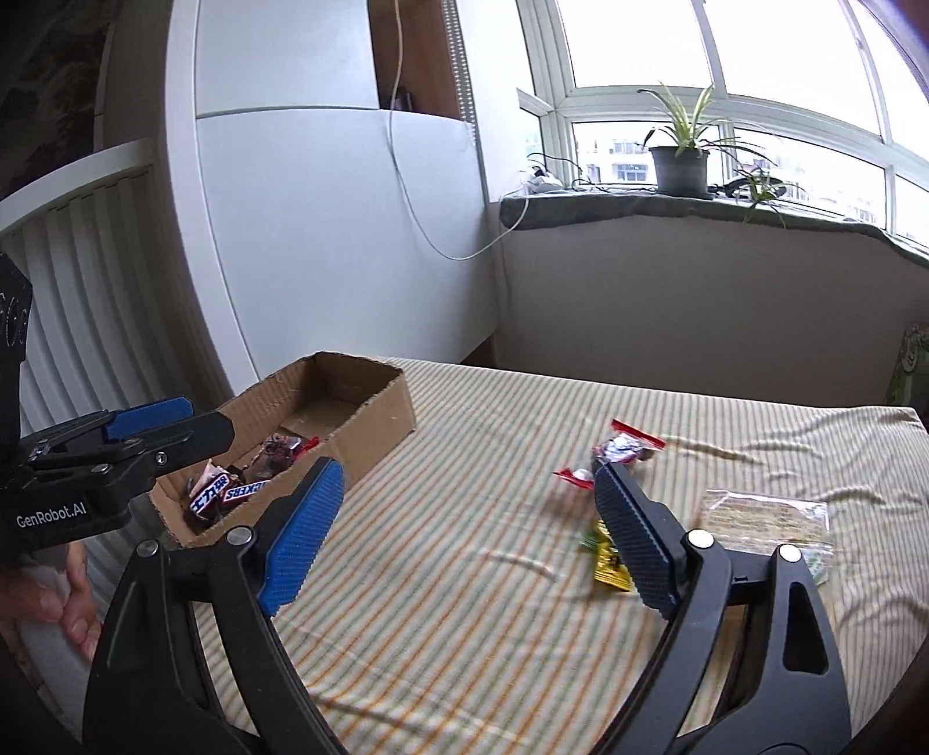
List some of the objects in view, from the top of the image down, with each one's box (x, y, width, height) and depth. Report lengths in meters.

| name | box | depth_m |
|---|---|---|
| green spider plant | [638, 84, 130, 76] | 0.521 |
| black plant pot | [650, 146, 61, 53] | 0.562 |
| brown cardboard box | [150, 353, 266, 194] | 0.277 |
| clear plastic food package | [554, 419, 112, 71] | 0.248 |
| yellow candy wrapper | [583, 520, 49, 72] | 0.176 |

